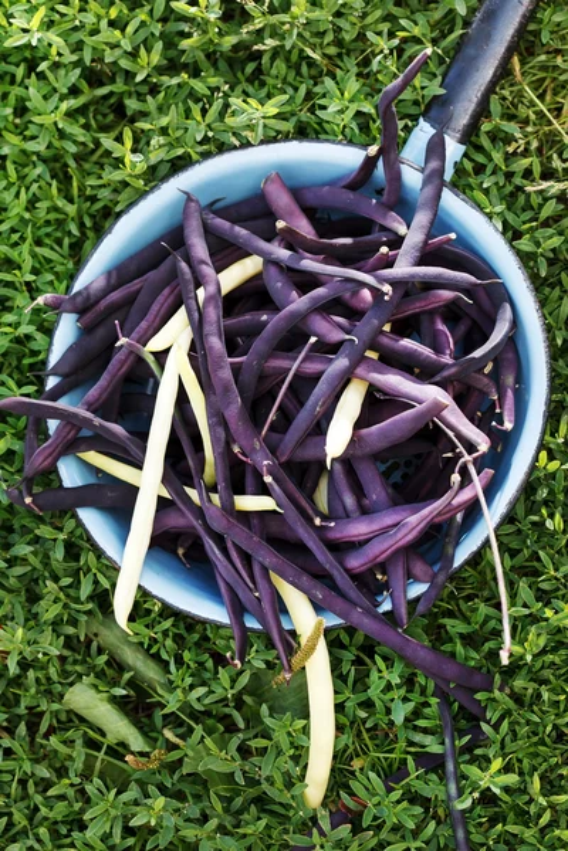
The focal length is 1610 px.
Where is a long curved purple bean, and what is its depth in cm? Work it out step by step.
Position in the image: (235, 402)
Endpoints: (186, 200), (362, 606)
Span in the image = √((362 - 186)² + (606 - 200)²) = 443 px
Real span ≈ 17.9 cm
Depth = focal length · real span / span in the image = 1610 · 17.9 / 443 = 65.1 cm
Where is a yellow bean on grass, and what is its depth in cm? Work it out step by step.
Position in the image: (148, 491)
Endpoints: (119, 624), (179, 338)
Span in the image = √((179 - 119)² + (624 - 338)²) = 292 px
Real span ≈ 12.0 cm
Depth = focal length · real span / span in the image = 1610 · 12.0 / 292 = 66.2 cm
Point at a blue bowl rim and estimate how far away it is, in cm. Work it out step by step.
Position in the image: (408, 165)
Endpoints: (88, 254), (544, 416)
Span in the image = √((544 - 88)² + (416 - 254)²) = 484 px
Real span ≈ 19.7 cm
Depth = focal length · real span / span in the image = 1610 · 19.7 / 484 = 65.5 cm
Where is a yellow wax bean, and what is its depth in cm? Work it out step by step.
Position in the image: (315, 695)
Endpoints: (301, 593), (318, 806)
Span in the image = √((318 - 301)² + (806 - 593)²) = 214 px
Real span ≈ 9.1 cm
Depth = focal length · real span / span in the image = 1610 · 9.1 / 214 = 68.5 cm
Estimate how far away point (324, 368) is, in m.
0.652
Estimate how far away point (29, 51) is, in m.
0.732
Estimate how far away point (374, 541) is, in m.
0.656
